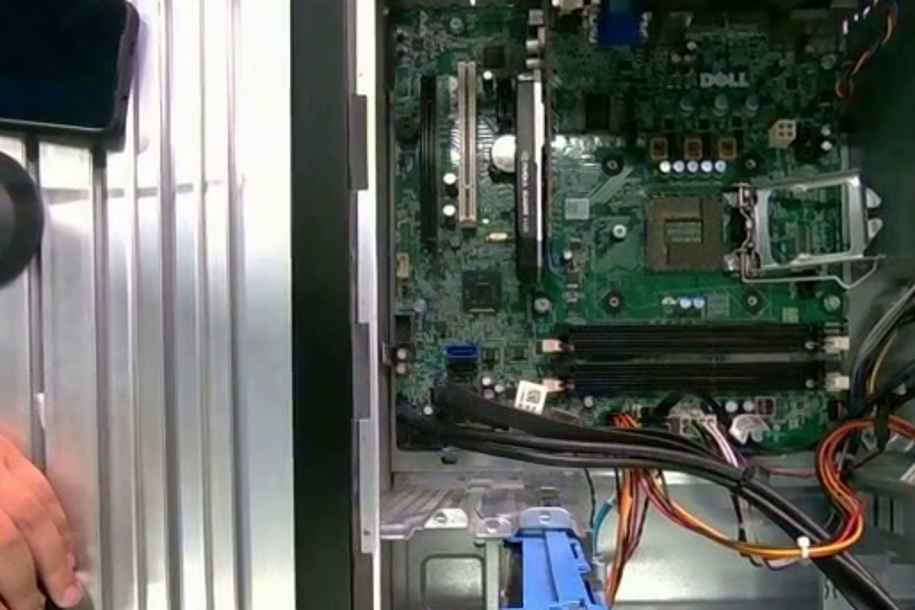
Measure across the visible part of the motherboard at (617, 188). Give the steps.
Real size ≈ 20.6 cm
Opposite edges: (612, 412), (622, 33)
Size in the image = sqrt((622 - 612)^2 + (412 - 33)^2) = 379 px
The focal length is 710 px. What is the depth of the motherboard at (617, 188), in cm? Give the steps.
Depth = focal length * real size / size in the image = 710 * 20.6 / 379 = 38.6 cm
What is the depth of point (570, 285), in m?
0.38
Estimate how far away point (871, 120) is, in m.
0.36
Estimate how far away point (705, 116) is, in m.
0.38
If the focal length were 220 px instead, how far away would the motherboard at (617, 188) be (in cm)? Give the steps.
Depth = focal length * real size / size in the image = 220 * 20.6 / 379 = 12.0 cm
